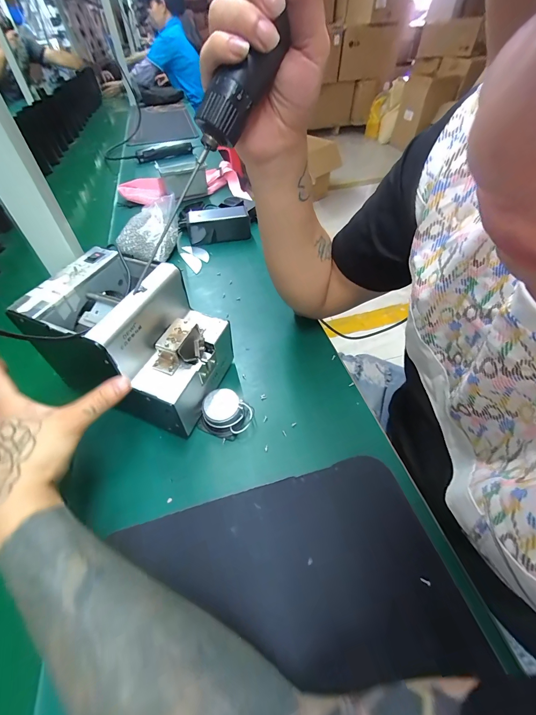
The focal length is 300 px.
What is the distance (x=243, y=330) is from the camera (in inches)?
17.76

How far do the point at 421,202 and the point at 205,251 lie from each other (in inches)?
16.98

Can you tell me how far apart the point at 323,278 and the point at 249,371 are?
0.513ft

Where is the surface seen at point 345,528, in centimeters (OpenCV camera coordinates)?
(7.2, 15.8, 30.1)

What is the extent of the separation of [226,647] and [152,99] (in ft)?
7.156

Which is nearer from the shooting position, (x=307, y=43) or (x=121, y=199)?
(x=307, y=43)

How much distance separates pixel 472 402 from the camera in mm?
245

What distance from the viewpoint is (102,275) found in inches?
12.69

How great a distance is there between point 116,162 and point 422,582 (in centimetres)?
125.7

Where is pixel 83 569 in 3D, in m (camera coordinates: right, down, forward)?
(-0.114, 0.128, 0.187)

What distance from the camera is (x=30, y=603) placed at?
0.179 metres

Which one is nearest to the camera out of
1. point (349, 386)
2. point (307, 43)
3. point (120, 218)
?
point (307, 43)

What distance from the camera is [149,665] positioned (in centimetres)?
16.3

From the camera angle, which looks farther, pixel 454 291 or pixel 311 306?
pixel 311 306

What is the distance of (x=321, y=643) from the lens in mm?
243

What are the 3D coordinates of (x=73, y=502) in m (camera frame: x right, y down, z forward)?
(-0.199, 0.145, 0.304)

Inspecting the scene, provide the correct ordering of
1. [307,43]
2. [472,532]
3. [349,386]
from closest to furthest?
[307,43], [472,532], [349,386]

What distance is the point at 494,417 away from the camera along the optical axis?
0.240 m

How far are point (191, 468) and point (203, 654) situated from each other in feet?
0.554

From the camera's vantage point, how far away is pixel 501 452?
0.239 metres

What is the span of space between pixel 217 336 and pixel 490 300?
0.829ft

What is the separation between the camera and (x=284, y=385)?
0.395m

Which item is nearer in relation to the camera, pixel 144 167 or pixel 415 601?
pixel 415 601
